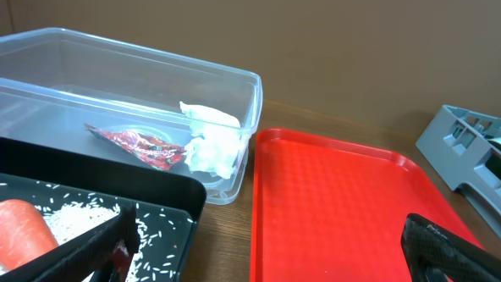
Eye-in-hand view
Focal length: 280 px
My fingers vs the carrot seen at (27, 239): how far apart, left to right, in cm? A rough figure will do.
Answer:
Left: 18 cm.
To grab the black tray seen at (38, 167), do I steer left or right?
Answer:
Left.
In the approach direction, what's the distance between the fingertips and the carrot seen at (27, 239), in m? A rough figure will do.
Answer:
0.08 m.
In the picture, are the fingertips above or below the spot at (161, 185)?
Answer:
Below.
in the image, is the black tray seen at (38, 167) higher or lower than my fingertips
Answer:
Higher.
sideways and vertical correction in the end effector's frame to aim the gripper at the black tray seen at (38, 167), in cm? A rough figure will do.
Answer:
Left: 24 cm, then down: 9 cm.
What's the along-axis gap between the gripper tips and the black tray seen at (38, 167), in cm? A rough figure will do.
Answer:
16 cm.
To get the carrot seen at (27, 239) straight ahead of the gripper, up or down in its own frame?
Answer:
Down.
